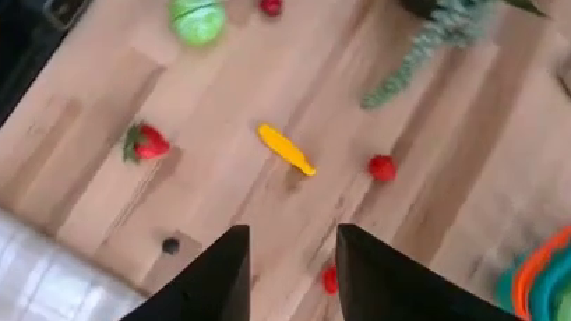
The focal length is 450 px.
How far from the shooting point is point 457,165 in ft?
1.470

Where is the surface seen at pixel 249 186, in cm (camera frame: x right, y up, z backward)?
(-3.4, -2.4, -41.7)

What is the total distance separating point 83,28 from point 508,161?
427 millimetres

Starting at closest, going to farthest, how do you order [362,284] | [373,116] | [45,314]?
[362,284], [45,314], [373,116]

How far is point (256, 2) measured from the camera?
1.428 feet

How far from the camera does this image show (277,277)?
0.413 m

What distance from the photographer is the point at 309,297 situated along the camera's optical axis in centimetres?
41.6

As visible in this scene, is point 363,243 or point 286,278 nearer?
point 363,243

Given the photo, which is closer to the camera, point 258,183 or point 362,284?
point 362,284

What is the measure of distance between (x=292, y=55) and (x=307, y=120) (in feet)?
0.213

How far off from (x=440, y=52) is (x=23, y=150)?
1.331ft

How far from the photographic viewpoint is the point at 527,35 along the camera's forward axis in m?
0.472

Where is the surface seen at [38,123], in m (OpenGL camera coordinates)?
(-0.224, 0.034, -0.396)

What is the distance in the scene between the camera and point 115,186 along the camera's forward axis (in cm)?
40.0

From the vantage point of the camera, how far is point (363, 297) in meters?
0.087

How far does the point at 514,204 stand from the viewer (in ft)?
1.485

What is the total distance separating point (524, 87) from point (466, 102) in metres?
0.063

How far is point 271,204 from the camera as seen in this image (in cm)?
41.9

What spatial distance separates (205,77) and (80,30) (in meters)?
0.125

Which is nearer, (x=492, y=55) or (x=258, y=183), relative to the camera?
(x=258, y=183)

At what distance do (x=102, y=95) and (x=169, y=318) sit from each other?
386 mm

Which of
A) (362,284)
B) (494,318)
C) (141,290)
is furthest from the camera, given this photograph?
(141,290)

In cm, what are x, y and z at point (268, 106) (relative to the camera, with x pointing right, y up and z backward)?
(-1.6, 5.0, -42.7)
